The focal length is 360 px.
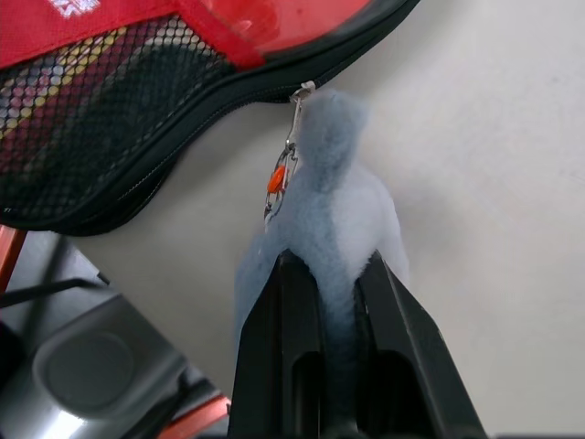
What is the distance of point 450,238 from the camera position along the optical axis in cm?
14.3

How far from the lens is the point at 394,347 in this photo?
58 mm

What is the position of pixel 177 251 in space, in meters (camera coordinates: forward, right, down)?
(0.150, -0.046, 0.013)

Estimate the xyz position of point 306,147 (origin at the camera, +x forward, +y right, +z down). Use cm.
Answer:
(7.4, 0.4, -1.5)

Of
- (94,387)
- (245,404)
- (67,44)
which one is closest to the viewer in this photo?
(245,404)

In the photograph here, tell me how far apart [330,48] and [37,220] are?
5.04 inches

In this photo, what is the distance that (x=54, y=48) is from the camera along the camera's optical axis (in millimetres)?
137

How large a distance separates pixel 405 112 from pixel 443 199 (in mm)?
39

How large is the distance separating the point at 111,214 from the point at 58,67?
0.196 feet

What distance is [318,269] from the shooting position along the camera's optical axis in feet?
0.228

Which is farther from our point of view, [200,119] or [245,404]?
[200,119]

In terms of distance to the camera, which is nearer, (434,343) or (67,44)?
(434,343)

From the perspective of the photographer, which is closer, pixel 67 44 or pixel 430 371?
pixel 430 371

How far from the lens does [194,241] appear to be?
15.0 centimetres

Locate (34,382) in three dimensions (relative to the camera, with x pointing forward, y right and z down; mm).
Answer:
(242, -173, 111)

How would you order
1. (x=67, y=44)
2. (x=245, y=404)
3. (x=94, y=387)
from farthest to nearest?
1. (x=94, y=387)
2. (x=67, y=44)
3. (x=245, y=404)

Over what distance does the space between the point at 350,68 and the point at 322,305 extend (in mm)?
111

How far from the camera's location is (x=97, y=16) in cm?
13.9

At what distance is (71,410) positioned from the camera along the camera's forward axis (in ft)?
0.792

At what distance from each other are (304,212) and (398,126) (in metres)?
0.092

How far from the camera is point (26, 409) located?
9.24 inches

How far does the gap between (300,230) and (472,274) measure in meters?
0.100

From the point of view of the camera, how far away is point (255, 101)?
0.144 m
